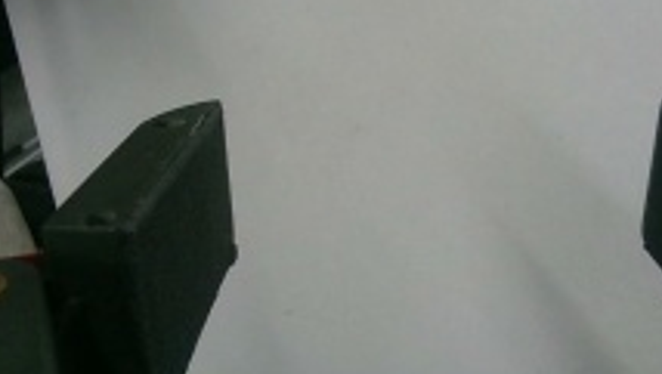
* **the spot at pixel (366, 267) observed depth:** 19 centimeters.
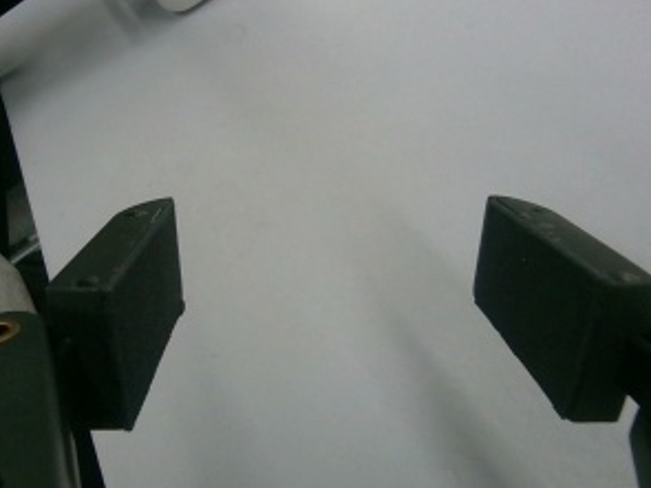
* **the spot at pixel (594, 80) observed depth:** 20 centimeters.
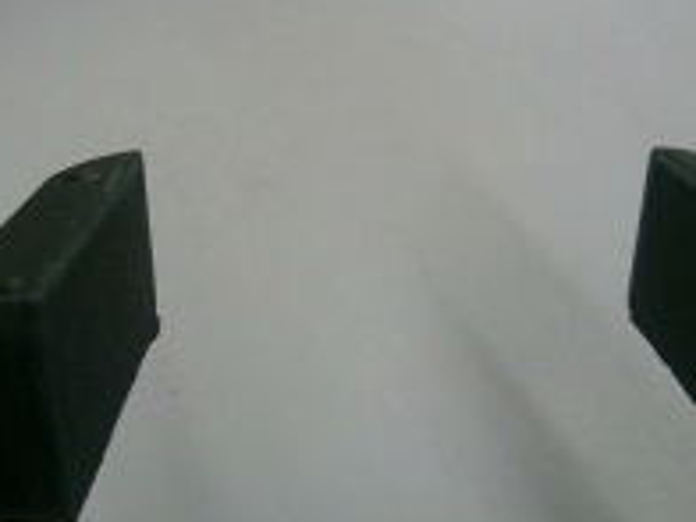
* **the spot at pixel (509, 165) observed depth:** 19 centimeters.
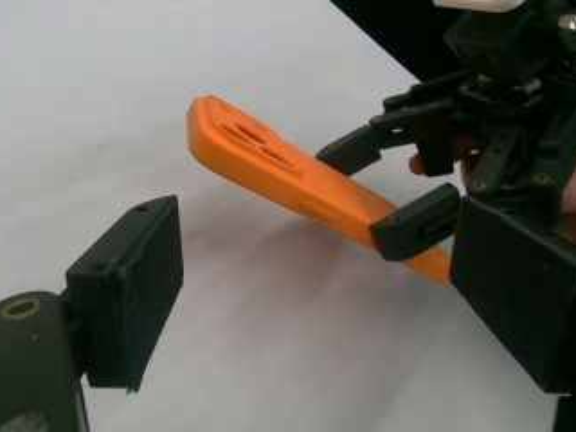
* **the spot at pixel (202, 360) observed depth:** 19 centimeters.
